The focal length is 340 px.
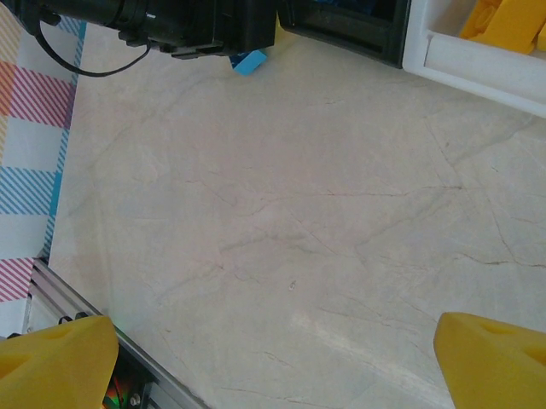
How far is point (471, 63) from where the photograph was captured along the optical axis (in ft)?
0.624

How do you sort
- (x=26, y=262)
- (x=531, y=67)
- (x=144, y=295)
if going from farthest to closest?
1. (x=26, y=262)
2. (x=144, y=295)
3. (x=531, y=67)

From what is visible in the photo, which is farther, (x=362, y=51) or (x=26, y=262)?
(x=26, y=262)

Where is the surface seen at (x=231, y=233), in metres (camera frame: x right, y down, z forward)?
(-0.039, 0.030, 0.354)

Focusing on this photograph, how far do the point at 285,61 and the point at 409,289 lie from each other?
0.765 ft

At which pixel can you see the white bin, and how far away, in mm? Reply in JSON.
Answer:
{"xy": [478, 64], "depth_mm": 188}

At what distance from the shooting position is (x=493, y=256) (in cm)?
21.7

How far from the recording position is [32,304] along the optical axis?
25.76 inches

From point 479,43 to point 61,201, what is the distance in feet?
2.137

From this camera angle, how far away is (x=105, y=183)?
0.513 metres

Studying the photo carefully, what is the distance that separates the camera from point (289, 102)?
0.319 meters

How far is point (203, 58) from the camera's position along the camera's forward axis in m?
0.395

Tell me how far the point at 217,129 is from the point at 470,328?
1.096ft

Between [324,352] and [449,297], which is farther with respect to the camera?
[324,352]

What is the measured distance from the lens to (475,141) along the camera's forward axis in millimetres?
226

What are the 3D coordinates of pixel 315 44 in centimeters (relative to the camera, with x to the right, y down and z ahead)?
(4.2, -14.7, 30.5)

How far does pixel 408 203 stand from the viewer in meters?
0.250

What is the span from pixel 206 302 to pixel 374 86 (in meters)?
0.276
